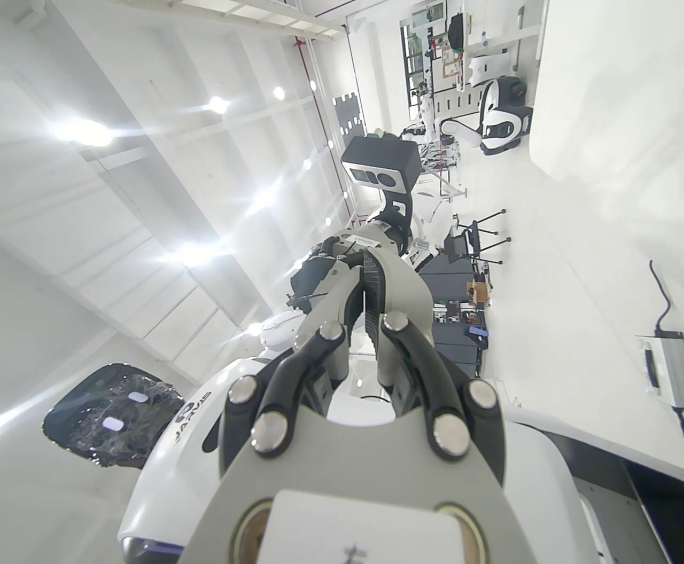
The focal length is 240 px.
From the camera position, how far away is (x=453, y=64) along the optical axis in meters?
2.233

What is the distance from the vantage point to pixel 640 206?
0.745 ft

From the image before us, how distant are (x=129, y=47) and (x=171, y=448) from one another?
5237mm

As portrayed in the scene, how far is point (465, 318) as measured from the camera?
15.820 ft

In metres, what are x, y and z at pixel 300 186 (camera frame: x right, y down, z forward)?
(-1.601, -1.998, 6.099)

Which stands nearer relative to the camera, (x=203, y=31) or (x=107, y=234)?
(x=107, y=234)

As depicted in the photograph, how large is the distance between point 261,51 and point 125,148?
3.289 m

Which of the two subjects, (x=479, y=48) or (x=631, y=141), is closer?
(x=631, y=141)

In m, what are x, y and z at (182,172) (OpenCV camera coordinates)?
(-2.954, -1.497, 3.906)

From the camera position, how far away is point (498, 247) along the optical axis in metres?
3.565

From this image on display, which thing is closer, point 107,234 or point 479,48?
point 479,48

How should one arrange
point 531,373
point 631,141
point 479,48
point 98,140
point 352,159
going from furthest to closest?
1. point 98,140
2. point 531,373
3. point 479,48
4. point 631,141
5. point 352,159

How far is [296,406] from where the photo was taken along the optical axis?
6.4cm

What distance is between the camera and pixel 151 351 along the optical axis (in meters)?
3.727

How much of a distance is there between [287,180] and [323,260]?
6.243m

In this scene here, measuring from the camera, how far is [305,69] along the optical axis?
588.9 centimetres

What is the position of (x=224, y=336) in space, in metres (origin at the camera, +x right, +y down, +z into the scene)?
(-2.810, 1.469, 4.821)

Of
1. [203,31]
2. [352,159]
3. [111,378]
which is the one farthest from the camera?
[203,31]

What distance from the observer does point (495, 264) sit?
3837 millimetres

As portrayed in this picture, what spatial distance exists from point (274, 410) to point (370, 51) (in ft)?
23.876

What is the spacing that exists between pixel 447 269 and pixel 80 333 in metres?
5.583

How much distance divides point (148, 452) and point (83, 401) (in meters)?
0.165

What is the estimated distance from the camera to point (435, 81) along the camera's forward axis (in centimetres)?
270.1
